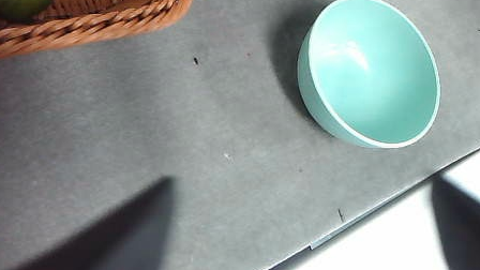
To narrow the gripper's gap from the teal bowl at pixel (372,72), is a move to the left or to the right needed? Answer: right
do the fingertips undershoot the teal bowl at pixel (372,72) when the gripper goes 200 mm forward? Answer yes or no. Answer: yes
